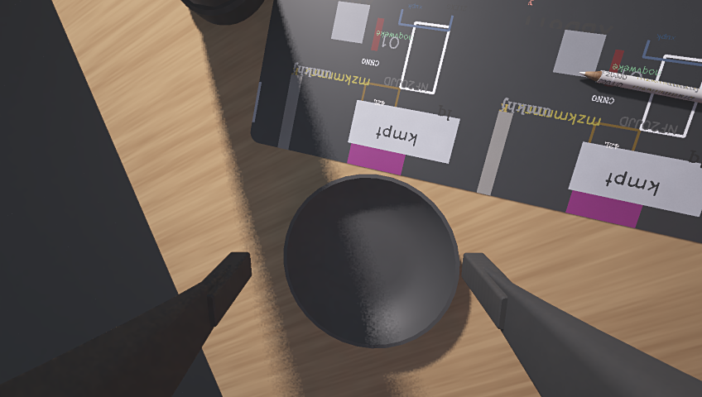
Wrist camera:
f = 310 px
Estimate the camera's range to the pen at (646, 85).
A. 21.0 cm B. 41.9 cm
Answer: A
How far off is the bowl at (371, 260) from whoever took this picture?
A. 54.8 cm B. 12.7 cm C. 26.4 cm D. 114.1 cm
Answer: C
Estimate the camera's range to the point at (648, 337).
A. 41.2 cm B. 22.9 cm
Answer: B
